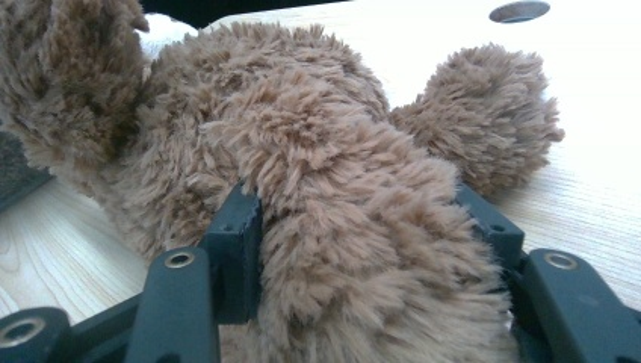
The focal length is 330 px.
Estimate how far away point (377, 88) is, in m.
0.15
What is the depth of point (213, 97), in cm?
11.5
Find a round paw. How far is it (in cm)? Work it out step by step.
Location: (483, 114)
Opposite edges: (441, 65), (542, 165)
Apparent size = sqrt((542 - 441)^2 + (165 - 65)^2) = 142 px
Actual size: about 6.8 cm
Distance from the camera = focal length * actual size / apparent size = 330 * 6.8 / 142 = 15.8 cm
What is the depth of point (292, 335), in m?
0.07
